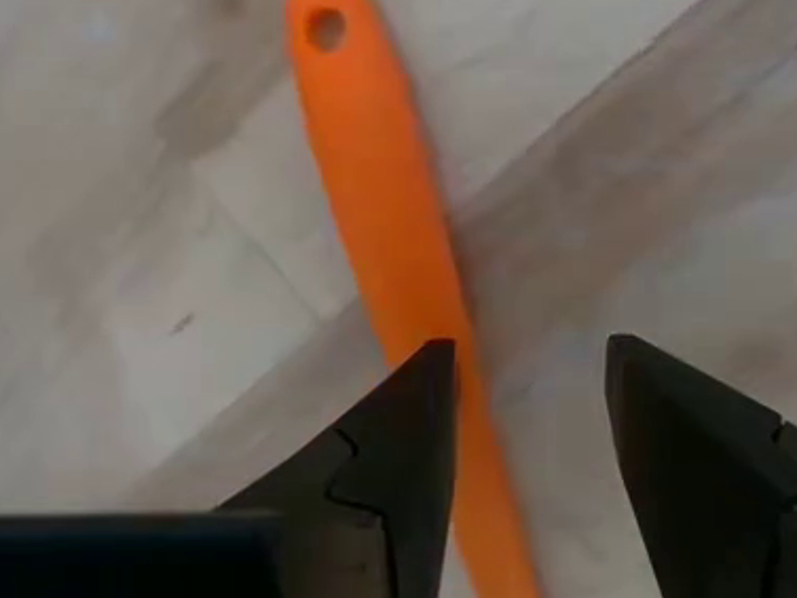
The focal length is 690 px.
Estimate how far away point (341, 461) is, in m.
0.067
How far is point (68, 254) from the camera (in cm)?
14.0
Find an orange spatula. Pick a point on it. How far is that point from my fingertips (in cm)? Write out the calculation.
Where the fingertips would meet: pixel (523, 361), depth ≈ 11.0 cm
Orange spatula: pixel (381, 191), depth ≈ 11.2 cm
Forward = object depth − fingertip depth = 11.2 − 11.0 = 0.2 cm
Right of the fingertips ≈ -2.3 cm
Down from the fingertips ≈ -2.7 cm
Straight-line distance = √(forward² + right² + down²) = √(0.2² + (-2.3)² + (-2.7)²) = 3.6 cm
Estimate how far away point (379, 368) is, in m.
0.127
